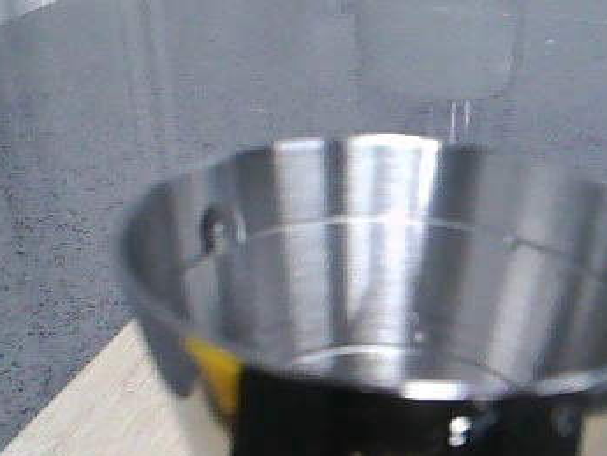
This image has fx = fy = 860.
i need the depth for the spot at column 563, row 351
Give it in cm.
Approx. 10.9 centimeters.
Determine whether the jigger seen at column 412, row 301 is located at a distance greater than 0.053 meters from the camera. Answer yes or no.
Yes.
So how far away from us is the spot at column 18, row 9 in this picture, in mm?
Approx. 770 millimeters.
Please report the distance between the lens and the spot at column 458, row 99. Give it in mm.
Approx. 582 millimeters.
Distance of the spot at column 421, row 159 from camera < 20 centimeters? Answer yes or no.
Yes.
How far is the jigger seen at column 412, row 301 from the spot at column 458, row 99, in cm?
Approx. 48.0 centimeters.
